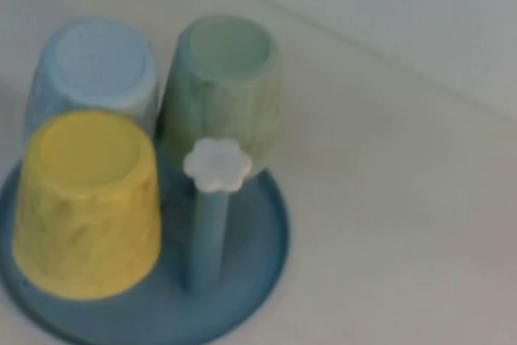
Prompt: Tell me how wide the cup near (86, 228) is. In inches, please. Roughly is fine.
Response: 3 inches

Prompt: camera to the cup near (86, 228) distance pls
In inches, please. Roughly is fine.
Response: 13 inches

